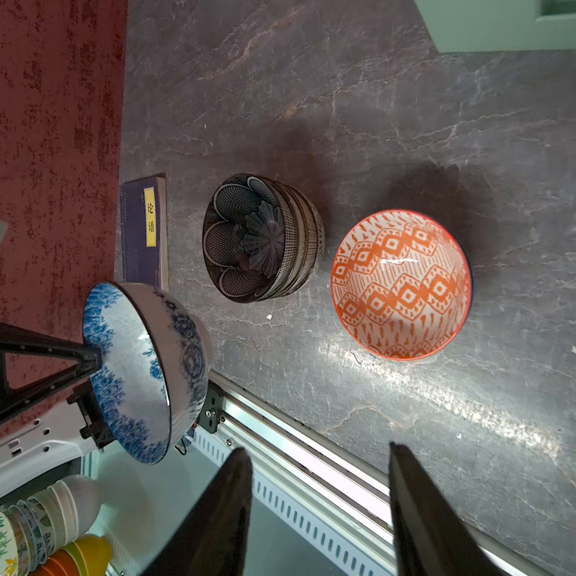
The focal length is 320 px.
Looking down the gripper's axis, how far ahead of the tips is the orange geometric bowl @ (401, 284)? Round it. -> 22 cm
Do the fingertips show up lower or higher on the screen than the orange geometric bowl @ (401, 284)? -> Lower
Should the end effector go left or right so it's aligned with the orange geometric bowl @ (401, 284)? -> Right
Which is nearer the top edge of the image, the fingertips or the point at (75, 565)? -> The fingertips
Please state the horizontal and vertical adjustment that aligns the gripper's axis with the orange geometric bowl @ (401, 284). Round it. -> Right 8 cm and down 5 cm
